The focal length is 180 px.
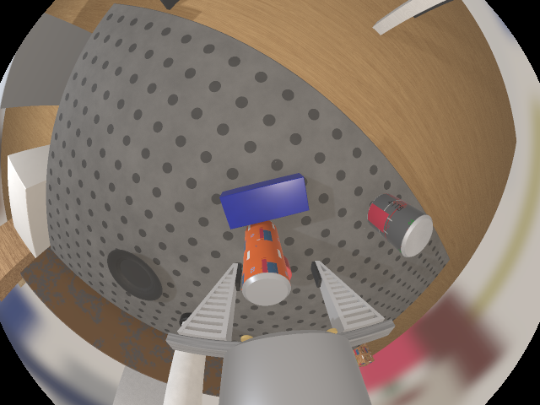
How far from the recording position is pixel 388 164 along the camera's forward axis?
0.280m

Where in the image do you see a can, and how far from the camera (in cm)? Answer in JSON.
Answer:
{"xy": [264, 266], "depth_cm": 18.2}

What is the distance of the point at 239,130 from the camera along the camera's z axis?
0.801 feet

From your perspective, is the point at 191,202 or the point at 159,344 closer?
the point at 191,202

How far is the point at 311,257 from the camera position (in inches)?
13.08

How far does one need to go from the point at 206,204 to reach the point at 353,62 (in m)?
1.333

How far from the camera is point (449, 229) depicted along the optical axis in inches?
61.11

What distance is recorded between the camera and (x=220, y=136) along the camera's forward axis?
0.244 meters

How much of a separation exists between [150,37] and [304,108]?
290 millimetres

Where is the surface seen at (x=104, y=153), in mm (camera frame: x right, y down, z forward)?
(-298, -87, 227)

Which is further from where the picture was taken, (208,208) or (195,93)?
(208,208)

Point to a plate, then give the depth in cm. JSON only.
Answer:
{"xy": [134, 275], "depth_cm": 31.5}

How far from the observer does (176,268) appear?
31.8cm

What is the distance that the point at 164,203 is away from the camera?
0.889ft

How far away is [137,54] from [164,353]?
0.716 metres

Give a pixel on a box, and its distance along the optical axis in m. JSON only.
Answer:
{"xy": [265, 201], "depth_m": 0.254}

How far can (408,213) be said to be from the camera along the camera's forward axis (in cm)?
21.9

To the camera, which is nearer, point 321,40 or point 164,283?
point 164,283

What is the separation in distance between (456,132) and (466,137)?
0.984ft

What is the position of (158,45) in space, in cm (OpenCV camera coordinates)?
(-17.8, -25.1, 17.6)
